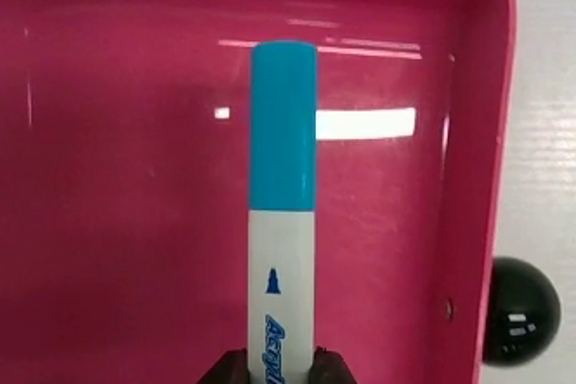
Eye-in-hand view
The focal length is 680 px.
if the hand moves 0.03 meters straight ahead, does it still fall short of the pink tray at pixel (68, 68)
Yes
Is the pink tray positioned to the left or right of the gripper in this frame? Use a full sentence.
Relative to the gripper, the pink tray is on the left.
